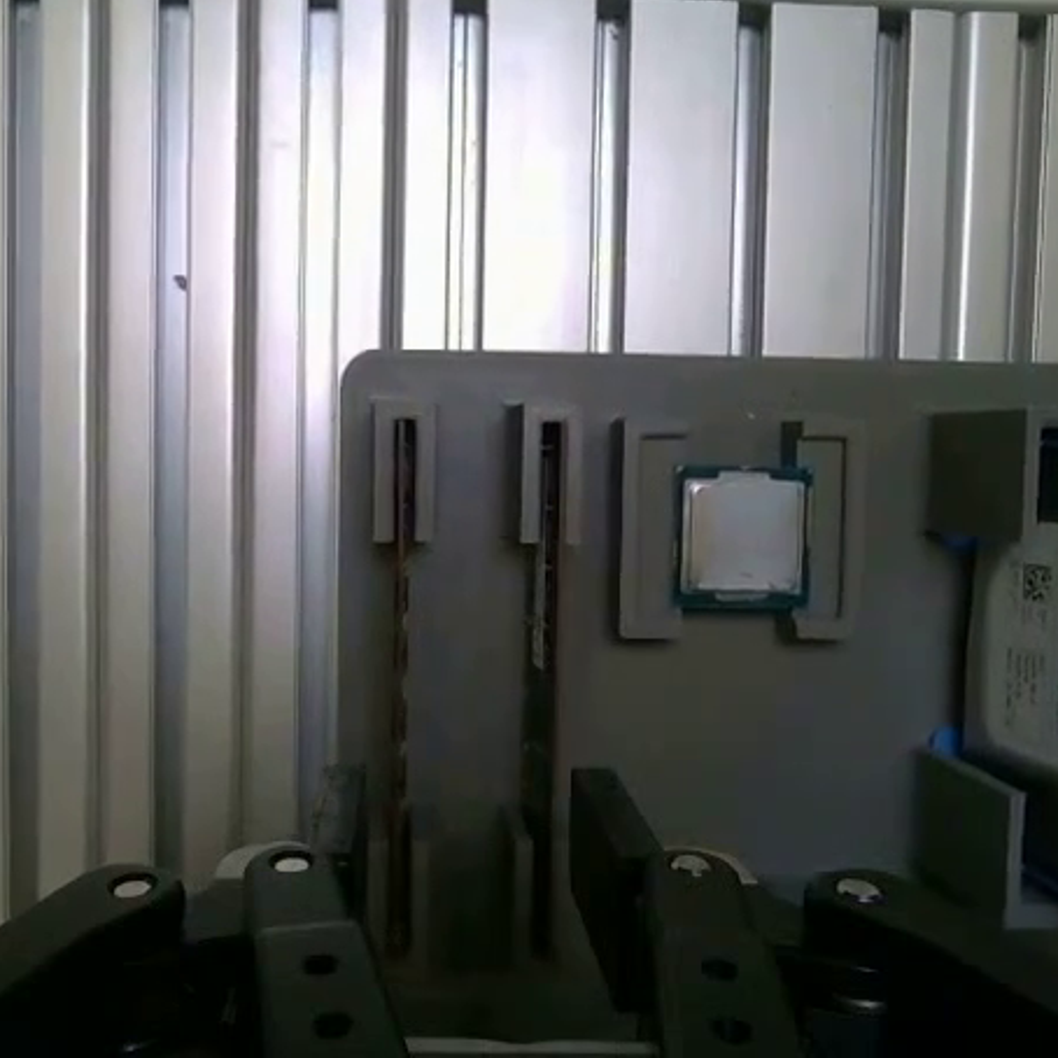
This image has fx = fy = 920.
Going straight from the square silver chip @ 742,551 to the grey plastic holder tray @ 763,737 covers 2 inches.
